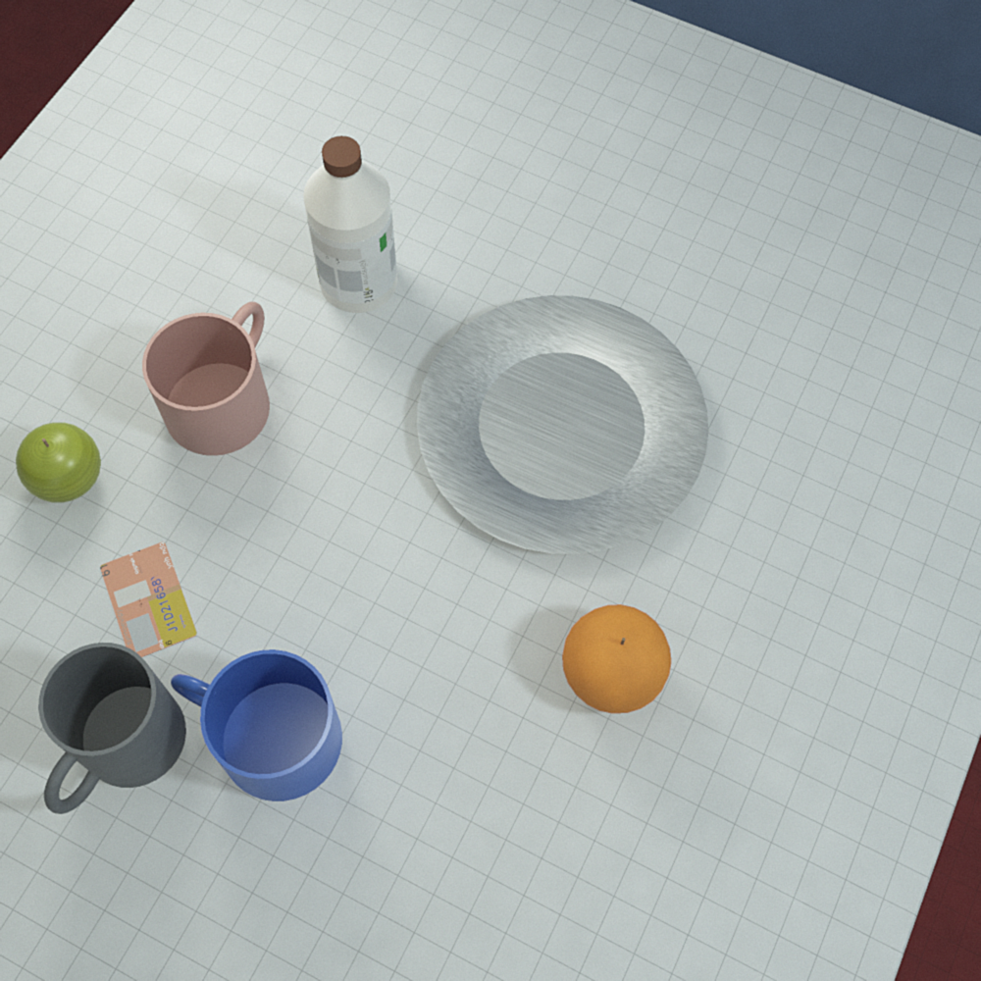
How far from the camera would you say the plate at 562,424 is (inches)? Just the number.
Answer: 42.4
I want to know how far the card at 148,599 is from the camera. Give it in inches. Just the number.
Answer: 39.7
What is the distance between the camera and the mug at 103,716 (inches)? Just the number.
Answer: 38.0
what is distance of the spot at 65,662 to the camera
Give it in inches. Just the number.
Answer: 34.7
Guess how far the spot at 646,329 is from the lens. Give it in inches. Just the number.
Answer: 43.5
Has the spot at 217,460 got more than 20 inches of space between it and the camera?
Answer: Yep.
